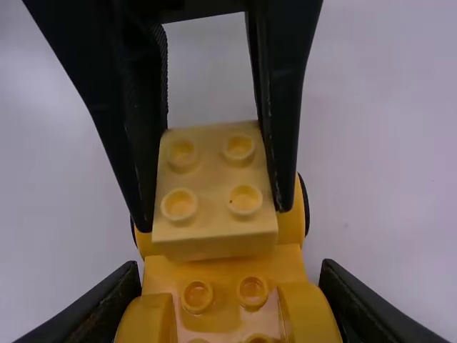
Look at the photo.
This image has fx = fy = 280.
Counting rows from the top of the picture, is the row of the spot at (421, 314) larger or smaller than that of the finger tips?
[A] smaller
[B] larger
[B] larger
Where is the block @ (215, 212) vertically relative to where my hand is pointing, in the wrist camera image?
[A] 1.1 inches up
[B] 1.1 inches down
[A] 1.1 inches up
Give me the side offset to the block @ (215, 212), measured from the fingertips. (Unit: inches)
0.2 inches left
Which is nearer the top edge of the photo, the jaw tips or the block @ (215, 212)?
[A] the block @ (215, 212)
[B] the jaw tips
[A] the block @ (215, 212)
